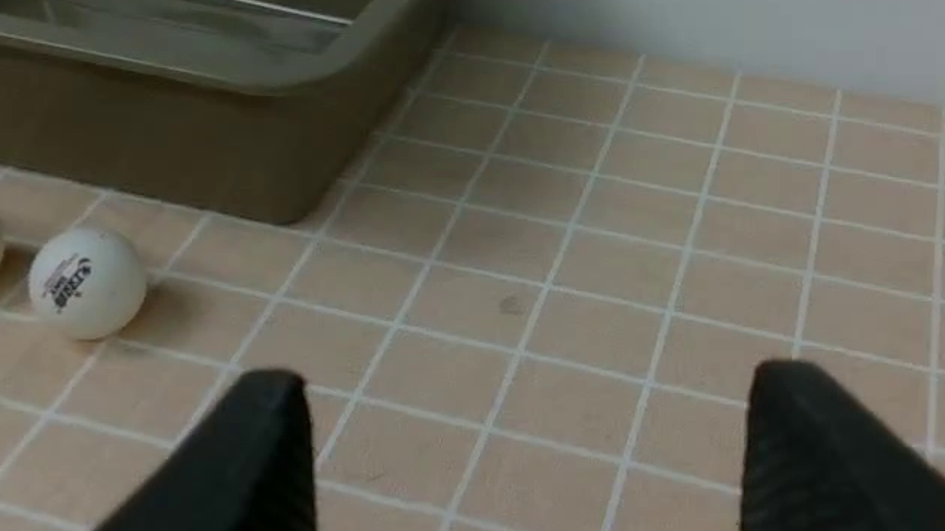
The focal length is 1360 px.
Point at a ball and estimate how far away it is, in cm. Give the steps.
Location: (86, 272)
Edge pixels: (42, 249), (134, 314)
Size in the image = sqrt((134 - 42)**2 + (314 - 249)**2) = 113 px
Actual size ~ 4.0 cm
Distance = focal length * actual size / size in the image = 1360 * 4.0 / 113 = 48.1 cm
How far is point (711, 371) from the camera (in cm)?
49.4
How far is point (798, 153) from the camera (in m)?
0.613
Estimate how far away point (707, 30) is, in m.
0.674
